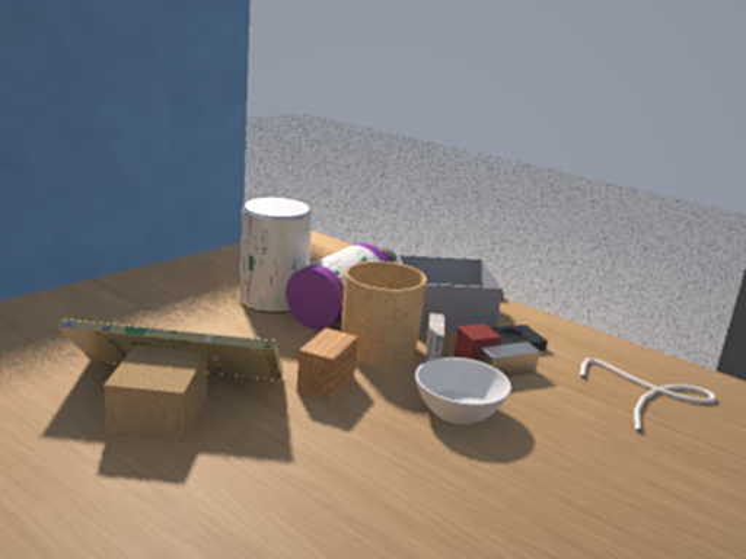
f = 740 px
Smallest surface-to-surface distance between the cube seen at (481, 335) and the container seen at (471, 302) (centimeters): 4.6
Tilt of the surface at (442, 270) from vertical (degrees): 0
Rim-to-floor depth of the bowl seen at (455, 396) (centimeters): 2.5
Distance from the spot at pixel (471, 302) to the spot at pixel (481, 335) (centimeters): 7.5
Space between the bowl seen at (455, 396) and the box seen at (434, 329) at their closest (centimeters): 4.8
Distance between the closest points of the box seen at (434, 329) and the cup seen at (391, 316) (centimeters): 1.0
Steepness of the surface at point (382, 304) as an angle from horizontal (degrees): 90
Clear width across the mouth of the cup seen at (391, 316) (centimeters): 7.4
